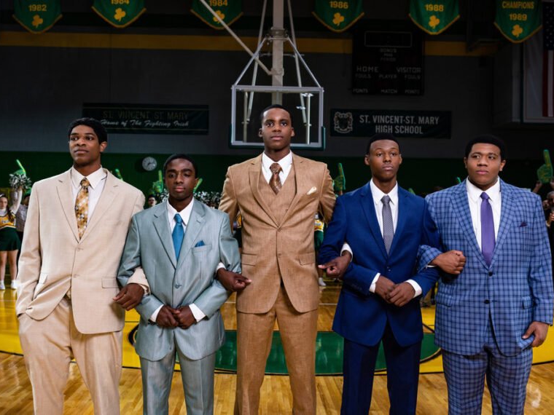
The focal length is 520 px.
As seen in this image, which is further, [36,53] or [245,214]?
[36,53]

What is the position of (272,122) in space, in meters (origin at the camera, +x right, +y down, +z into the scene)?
(-0.02, -0.42, 2.56)

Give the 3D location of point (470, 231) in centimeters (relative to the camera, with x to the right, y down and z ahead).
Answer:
(87, 11, 234)

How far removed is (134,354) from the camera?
4592mm

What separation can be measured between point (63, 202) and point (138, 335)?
71 cm

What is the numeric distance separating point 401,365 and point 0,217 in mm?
7976

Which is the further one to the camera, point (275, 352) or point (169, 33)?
point (169, 33)

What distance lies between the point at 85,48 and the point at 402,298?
11.5m

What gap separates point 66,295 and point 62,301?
3 centimetres

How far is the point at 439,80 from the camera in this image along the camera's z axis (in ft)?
39.4

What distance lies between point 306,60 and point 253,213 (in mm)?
9943

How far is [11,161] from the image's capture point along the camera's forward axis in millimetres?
11851

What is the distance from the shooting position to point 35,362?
7.51 ft

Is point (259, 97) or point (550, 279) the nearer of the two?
point (550, 279)

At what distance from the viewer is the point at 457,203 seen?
240 cm

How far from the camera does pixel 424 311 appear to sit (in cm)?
702

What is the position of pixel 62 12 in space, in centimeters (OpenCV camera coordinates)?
(-489, -444, 1174)

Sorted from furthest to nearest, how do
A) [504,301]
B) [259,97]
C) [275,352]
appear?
[259,97] > [275,352] > [504,301]

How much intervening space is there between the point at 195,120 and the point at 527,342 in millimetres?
10454

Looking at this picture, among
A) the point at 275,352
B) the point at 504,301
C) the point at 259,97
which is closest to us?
the point at 504,301

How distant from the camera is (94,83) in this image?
11.9 meters

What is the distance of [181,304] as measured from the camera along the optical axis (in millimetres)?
2372

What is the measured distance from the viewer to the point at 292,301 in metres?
2.49
